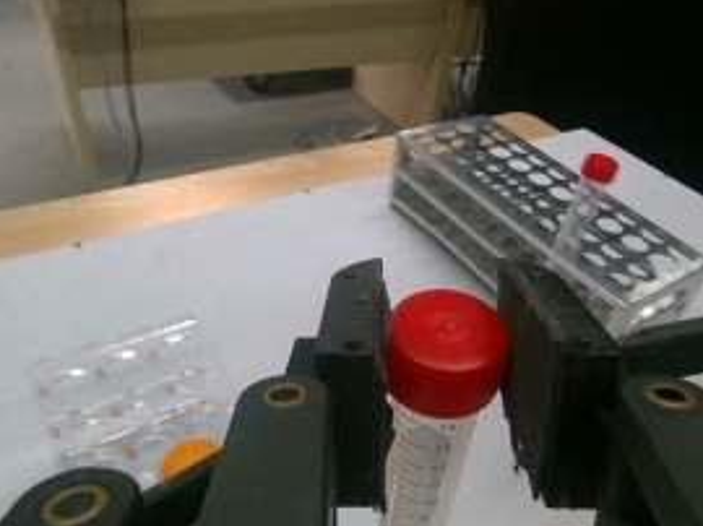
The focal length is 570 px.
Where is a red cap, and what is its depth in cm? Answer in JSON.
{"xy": [449, 339], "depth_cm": 9.3}
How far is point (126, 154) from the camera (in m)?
1.81
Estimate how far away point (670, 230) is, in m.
0.56
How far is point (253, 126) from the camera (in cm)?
206.9
